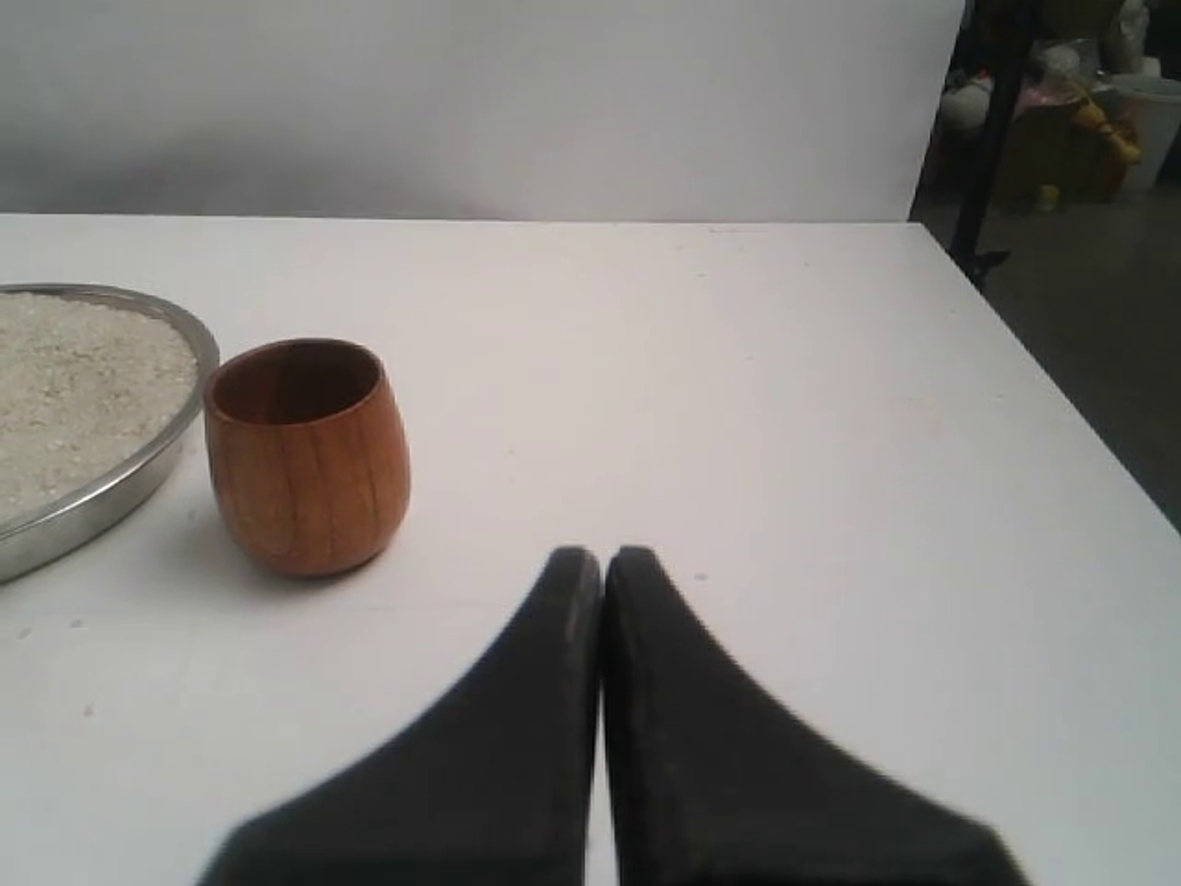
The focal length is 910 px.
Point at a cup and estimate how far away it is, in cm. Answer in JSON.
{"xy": [305, 454], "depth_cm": 32.5}
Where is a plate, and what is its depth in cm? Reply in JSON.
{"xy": [102, 508], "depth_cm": 36.4}
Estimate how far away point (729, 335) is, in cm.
55.6
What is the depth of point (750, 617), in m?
0.362
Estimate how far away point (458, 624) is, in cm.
35.4
